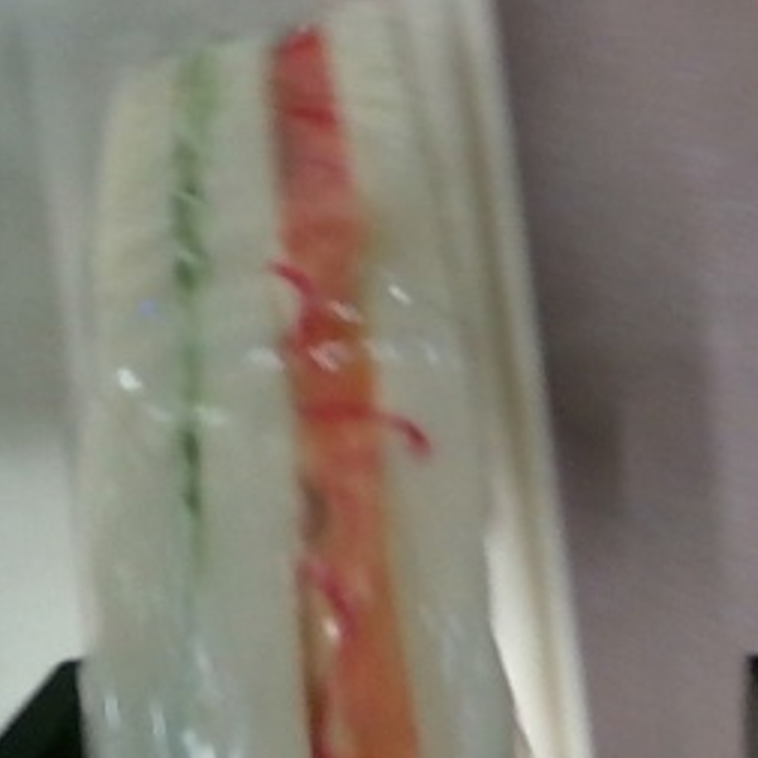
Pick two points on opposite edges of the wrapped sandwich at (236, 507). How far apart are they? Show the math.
True size ≈ 4.5 cm
Edges: (86, 517), (486, 493)
Apparent size = sqrt((486 - 86)^2 + (517 - 493)^2) = 401 px
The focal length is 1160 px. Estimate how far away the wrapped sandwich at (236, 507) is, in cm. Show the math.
Distance = focal length * true size / apparent size = 1160 * 4.5 / 401 = 13.0 cm
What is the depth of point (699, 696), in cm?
22.3
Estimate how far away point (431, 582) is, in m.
0.129
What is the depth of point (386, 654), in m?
0.125
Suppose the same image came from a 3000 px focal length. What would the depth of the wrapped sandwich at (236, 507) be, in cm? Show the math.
Distance = focal length * true size / apparent size = 3000 * 4.5 / 401 = 33.7 cm
